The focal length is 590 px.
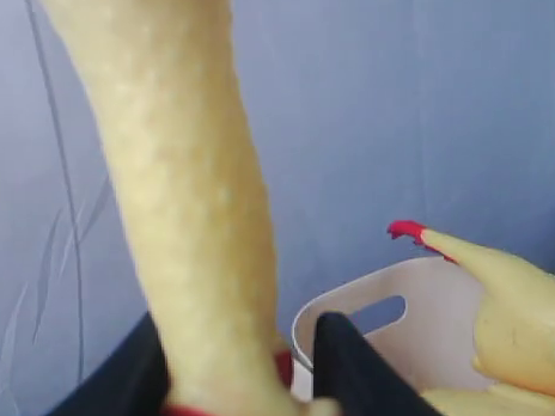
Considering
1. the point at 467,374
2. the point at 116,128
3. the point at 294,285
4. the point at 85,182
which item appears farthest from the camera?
the point at 294,285

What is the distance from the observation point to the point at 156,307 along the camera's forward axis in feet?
0.29

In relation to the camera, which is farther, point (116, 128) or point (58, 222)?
point (58, 222)

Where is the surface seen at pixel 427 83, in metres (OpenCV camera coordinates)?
(0.165, -0.138, 0.661)

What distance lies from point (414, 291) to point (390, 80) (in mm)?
235

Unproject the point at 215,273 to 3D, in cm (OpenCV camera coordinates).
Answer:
(-0.9, 0.9, 8.4)

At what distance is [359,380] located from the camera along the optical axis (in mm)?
90

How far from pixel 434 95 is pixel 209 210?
0.63m

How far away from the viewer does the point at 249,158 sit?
87mm

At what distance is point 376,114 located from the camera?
25.27 inches

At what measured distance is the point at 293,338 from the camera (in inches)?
17.43

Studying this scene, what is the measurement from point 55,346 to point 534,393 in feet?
1.34

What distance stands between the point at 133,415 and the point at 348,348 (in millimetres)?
37

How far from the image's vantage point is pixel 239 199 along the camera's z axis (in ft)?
0.28

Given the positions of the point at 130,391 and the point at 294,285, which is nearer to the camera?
the point at 130,391

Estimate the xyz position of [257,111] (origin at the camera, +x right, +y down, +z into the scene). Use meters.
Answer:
(-0.019, -0.093, 0.567)

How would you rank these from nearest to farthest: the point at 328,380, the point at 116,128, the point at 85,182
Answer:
the point at 116,128, the point at 328,380, the point at 85,182

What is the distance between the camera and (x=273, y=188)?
0.61 m

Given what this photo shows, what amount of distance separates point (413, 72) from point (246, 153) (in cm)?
59.6

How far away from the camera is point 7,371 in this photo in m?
0.54

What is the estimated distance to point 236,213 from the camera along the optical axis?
8.4cm

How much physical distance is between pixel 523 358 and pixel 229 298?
328 millimetres

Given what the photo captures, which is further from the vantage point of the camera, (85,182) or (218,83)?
(85,182)
